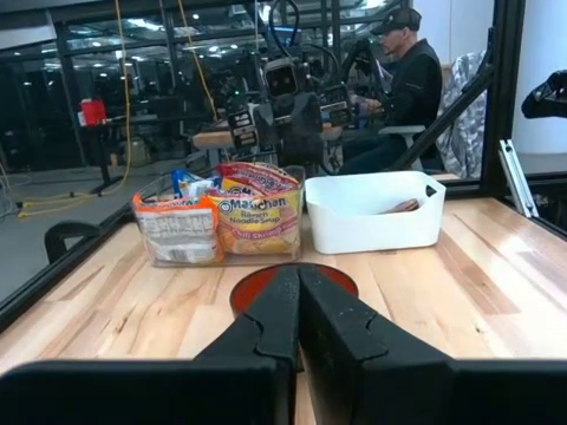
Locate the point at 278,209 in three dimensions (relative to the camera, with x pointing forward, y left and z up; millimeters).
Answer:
(557, 8, 4)

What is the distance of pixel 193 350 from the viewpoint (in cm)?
39.1

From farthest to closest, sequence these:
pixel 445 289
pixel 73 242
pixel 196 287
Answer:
pixel 73 242 → pixel 196 287 → pixel 445 289

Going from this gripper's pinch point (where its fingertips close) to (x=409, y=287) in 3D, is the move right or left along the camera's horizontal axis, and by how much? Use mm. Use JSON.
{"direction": "right", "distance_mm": 149}

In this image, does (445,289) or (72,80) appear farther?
(72,80)

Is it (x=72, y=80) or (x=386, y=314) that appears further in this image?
(x=72, y=80)

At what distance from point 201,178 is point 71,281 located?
25.8 centimetres

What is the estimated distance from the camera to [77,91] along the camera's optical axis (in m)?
4.227

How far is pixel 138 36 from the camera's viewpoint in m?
4.120

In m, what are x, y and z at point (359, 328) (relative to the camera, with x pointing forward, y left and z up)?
(0.069, -0.013, -0.021)

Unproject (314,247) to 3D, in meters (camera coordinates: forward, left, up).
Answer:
(0.607, -0.048, -0.055)

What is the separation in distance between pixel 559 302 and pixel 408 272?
162 millimetres

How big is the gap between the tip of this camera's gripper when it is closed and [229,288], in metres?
0.411

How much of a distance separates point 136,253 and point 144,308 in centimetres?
19.3

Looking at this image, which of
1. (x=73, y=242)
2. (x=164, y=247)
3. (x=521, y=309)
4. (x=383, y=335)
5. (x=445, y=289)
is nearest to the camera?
(x=383, y=335)

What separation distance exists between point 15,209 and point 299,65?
4.335 meters

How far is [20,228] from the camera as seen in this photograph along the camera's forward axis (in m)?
3.524

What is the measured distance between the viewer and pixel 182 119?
416.9 centimetres

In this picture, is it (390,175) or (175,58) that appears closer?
(390,175)

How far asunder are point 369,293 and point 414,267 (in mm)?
91

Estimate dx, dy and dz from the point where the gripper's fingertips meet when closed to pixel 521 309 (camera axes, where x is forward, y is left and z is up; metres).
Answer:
(0.306, -0.249, -0.084)

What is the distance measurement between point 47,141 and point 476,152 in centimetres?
480.3

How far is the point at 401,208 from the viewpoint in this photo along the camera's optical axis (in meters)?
0.690

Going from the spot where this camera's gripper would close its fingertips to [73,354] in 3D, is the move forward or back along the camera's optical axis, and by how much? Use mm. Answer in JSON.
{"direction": "forward", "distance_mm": 284}

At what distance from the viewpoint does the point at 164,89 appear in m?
4.273

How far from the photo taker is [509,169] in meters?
0.697

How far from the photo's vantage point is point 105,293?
51.4 cm
